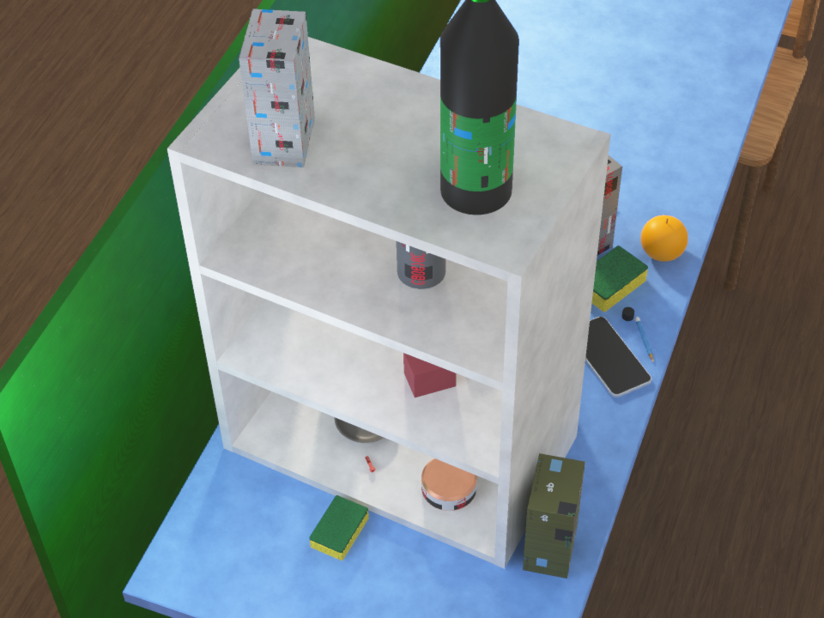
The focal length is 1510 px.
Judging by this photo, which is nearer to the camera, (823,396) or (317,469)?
(317,469)

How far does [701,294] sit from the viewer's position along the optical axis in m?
3.798

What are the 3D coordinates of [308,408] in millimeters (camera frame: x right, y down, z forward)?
(-166, 161, 2421)

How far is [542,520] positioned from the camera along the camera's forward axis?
6.977 feet

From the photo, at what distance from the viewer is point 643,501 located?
11.136ft

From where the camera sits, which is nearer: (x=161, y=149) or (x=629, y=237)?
(x=161, y=149)

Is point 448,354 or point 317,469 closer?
point 448,354

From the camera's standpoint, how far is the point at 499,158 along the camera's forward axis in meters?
1.758

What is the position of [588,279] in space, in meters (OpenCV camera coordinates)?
(0.244, -0.041, 2.081)

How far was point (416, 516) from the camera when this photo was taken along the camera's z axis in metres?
2.284

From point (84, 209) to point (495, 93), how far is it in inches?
100.21

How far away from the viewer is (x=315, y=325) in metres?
2.260

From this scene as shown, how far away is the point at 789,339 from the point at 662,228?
4.037 feet

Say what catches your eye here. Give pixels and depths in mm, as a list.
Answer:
- sponge [616, 277]: 2568 mm
- pen [644, 337]: 2519 mm

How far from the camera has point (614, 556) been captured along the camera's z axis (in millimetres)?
3302

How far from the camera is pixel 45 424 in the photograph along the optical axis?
208.7 centimetres

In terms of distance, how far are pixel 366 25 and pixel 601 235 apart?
679 millimetres

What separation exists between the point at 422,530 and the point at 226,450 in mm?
350
